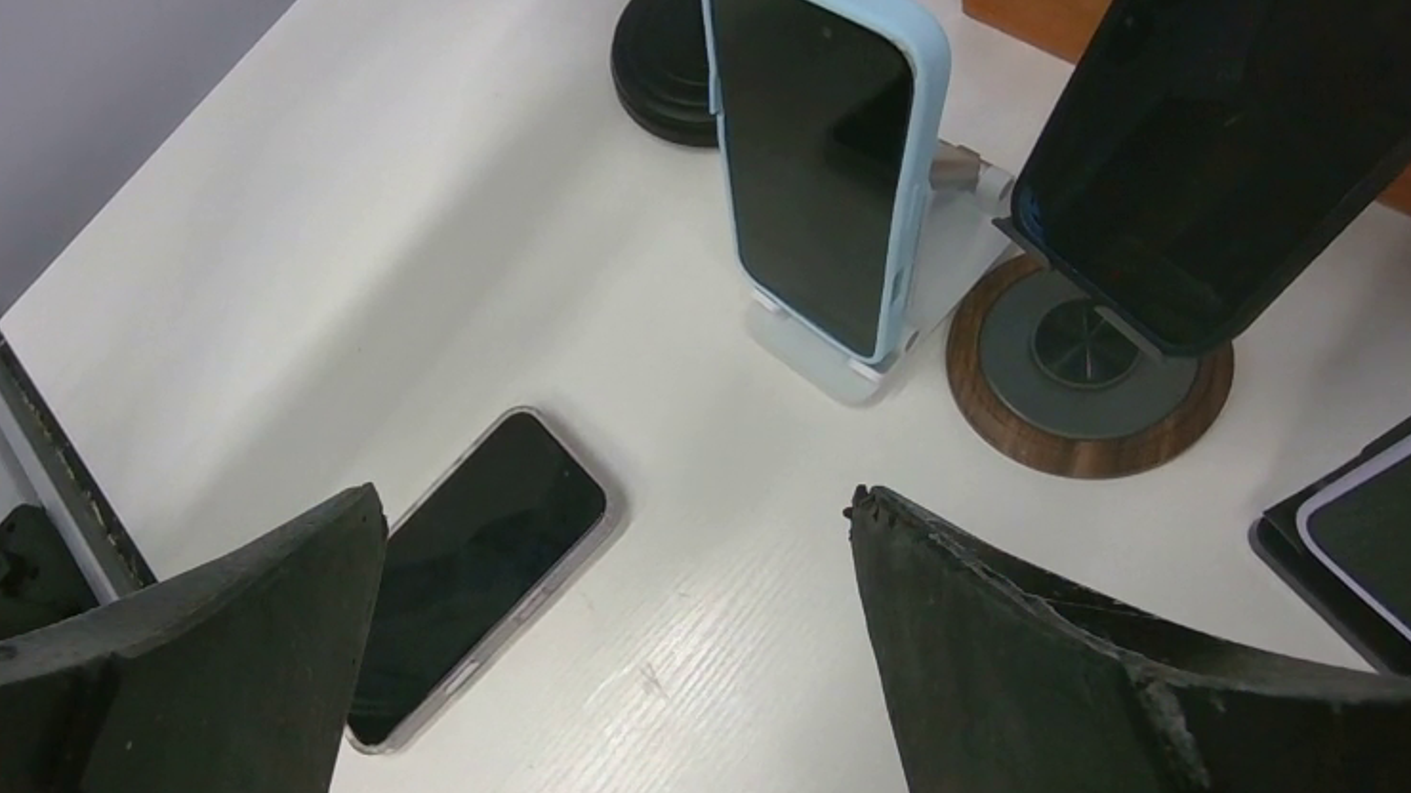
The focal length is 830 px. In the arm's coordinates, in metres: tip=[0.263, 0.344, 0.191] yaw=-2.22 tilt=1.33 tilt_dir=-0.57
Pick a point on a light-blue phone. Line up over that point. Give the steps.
Light-blue phone: pixel (826, 50)
Where the gripper would land: (777, 648)
Offset right in the picture ≈ 0.048 m
Offset up in the picture ≈ 0.123 m
Picture right, in the arm's axes = (cos(yaw), sin(yaw)) = (cos(-2.22), sin(-2.22)) = (-0.605, -0.797)
Picture up, in the arm's axes = (-sin(yaw), cos(yaw)) = (0.797, -0.605)
Move = offset right × picture right + offset up × picture up = 0.048 × (-0.605, -0.797) + 0.123 × (0.797, -0.605) = (0.069, -0.113) m
Goal = tip + move = (0.263, 0.344) + (0.069, -0.113) = (0.332, 0.231) m
Distance to move = √(0.069² + (-0.113)²) = 0.132 m
Lined up to begin with (within 0.02 m)? 0.132 ≥ 0.02, so no
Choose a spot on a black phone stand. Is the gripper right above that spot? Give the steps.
Black phone stand: pixel (658, 46)
Where the gripper would land: (777, 648)
Offset right in the picture ≈ -0.031 m
Offset up in the picture ≈ 0.293 m
Picture right, in the arm's axes = (cos(yaw), sin(yaw)) = (cos(-2.22), sin(-2.22)) = (-0.605, -0.797)
Picture up, in the arm's axes = (-sin(yaw), cos(yaw)) = (0.797, -0.605)
Move = offset right × picture right + offset up × picture up = -0.031 × (-0.605, -0.797) + 0.293 × (0.797, -0.605) = (0.252, -0.153) m
Goal = tip + move = (0.263, 0.344) + (0.252, -0.153) = (0.515, 0.191) m
Distance to move = √(0.252² + (-0.153)²) = 0.295 m
Lined up (within 0.02 m)? 0.295 ≥ 0.02, so no
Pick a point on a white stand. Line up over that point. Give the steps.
White stand: pixel (961, 241)
Where the gripper would land: (777, 648)
Offset right in the picture ≈ 0.089 m
Offset up in the picture ≈ 0.154 m
Picture right, in the arm's axes = (cos(yaw), sin(yaw)) = (cos(-2.22), sin(-2.22)) = (-0.605, -0.797)
Picture up, in the arm's axes = (-sin(yaw), cos(yaw)) = (0.797, -0.605)
Move = offset right × picture right + offset up × picture up = 0.089 × (-0.605, -0.797) + 0.154 × (0.797, -0.605) = (0.069, -0.164) m
Goal = tip + move = (0.263, 0.344) + (0.069, -0.164) = (0.332, 0.180) m
Distance to move = √(0.069² + (-0.164)²) = 0.178 m
Lined up to begin with (within 0.02 m)? 0.178 ≥ 0.02, so no
